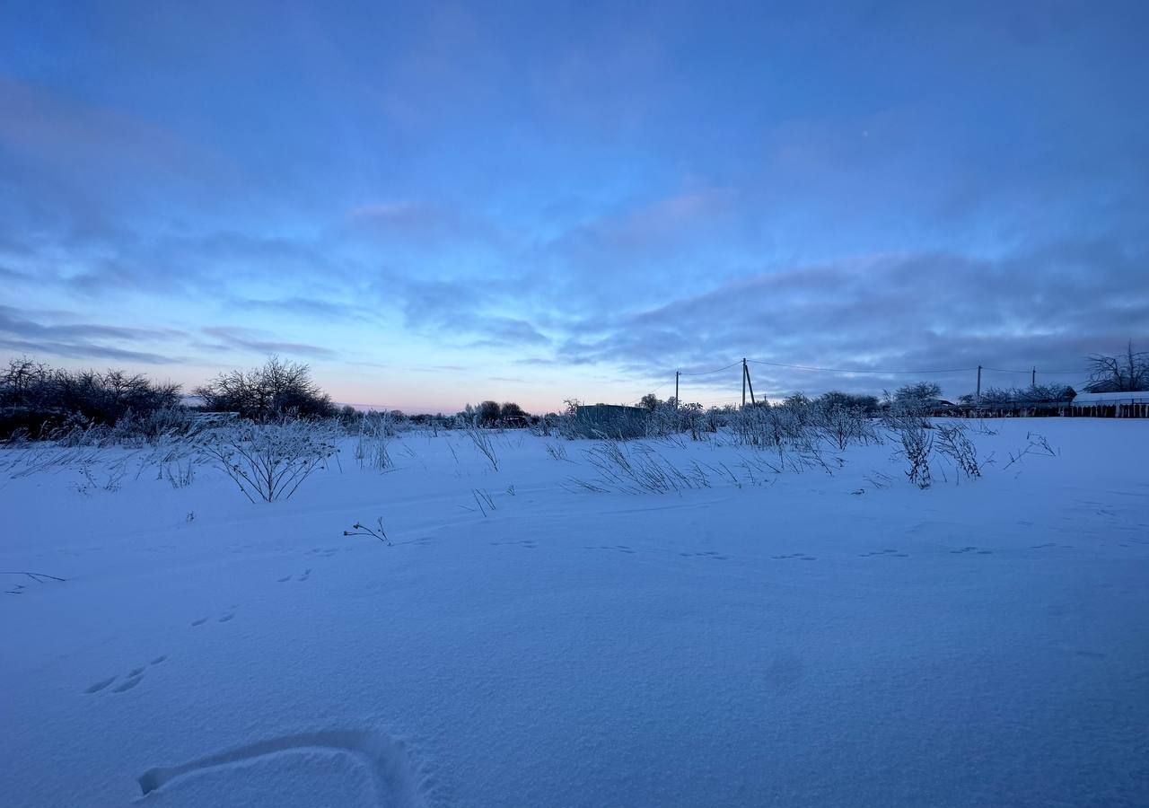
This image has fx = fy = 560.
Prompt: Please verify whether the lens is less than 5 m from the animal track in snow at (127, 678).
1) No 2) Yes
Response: 2)

